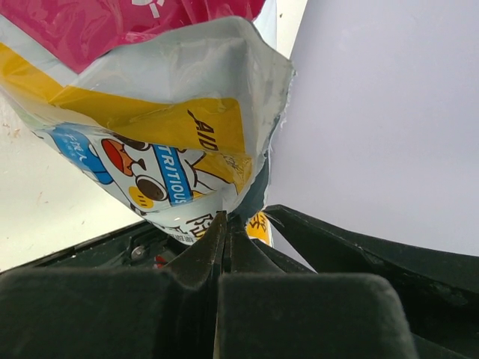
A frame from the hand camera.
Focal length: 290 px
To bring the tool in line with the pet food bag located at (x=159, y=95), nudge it left.
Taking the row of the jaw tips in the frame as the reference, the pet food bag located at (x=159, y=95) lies above it.
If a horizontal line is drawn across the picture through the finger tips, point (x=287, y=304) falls below it.
